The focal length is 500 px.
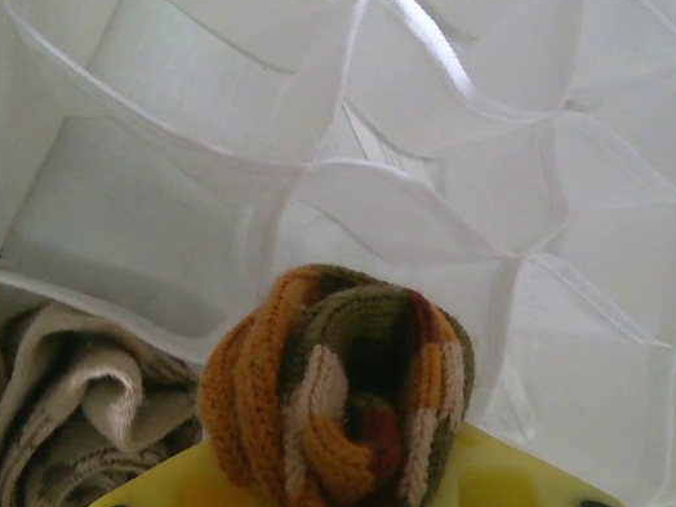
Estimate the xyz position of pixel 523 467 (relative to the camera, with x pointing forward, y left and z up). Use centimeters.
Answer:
(7.0, -2.6, -3.0)

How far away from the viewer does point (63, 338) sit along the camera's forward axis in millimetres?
125

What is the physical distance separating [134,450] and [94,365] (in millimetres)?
22

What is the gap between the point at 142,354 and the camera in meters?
0.131

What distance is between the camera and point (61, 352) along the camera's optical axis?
124mm

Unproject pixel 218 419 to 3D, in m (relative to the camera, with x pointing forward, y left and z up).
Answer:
(0.070, 0.017, -0.023)

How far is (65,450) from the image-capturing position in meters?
0.116

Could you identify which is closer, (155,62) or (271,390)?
(271,390)

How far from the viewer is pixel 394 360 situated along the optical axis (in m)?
0.080

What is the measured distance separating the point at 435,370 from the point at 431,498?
1.7cm

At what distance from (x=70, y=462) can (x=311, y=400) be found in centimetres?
8.2

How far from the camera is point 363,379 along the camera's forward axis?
3.13 inches

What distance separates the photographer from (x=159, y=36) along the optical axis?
18.6cm

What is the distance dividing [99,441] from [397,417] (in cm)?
8.3

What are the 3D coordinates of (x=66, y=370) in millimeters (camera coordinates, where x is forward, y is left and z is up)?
(119, 64, -28)

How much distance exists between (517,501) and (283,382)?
0.115 ft

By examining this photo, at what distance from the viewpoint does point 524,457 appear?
7.3 cm

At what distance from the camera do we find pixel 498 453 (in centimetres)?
7.4
